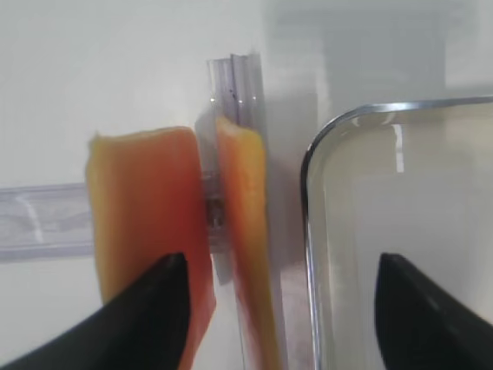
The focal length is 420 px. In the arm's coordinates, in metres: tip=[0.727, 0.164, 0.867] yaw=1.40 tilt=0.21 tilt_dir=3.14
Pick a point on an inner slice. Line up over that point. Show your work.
Inner slice: pixel (247, 244)
Where the gripper would land: (282, 270)
Error right in the image ≈ -0.008 m
Error up in the image ≈ 0.013 m
Image right, in the arm's axes = (cos(yaw), sin(yaw)) = (cos(1.40), sin(1.40)) = (0.170, 0.985)
Image up, in the arm's axes = (-sin(yaw), cos(yaw)) = (-0.985, 0.170)
Move = error right × image right + error up × image up = -0.008 × (0.170, 0.985) + 0.013 × (-0.985, 0.170) = (-0.014, -0.006) m
Goal = tip + move = (0.727, 0.164) + (-0.014, -0.006) = (0.713, 0.158) m
Distance to move = √((-0.014)² + (-0.006)²) = 0.015 m
Lined up already (within 0.02 m)? 0.015 < 0.02, so yes
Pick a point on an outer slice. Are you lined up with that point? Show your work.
Outer slice: pixel (143, 208)
Where the gripper would land: (282, 270)
Error right in the image ≈ -0.037 m
Error up in the image ≈ 0.019 m
Image right, in the arm's axes = (cos(yaw), sin(yaw)) = (cos(1.40), sin(1.40)) = (0.170, 0.985)
Image up, in the arm's axes = (-sin(yaw), cos(yaw)) = (-0.985, 0.170)
Move = error right × image right + error up × image up = -0.037 × (0.170, 0.985) + 0.019 × (-0.985, 0.170) = (-0.025, -0.033) m
Goal = tip + move = (0.727, 0.164) + (-0.025, -0.033) = (0.702, 0.131) m
Distance to move = √((-0.025)² + (-0.033)²) = 0.041 m
Lined up (within 0.02 m)? 0.041 ≥ 0.02, so no
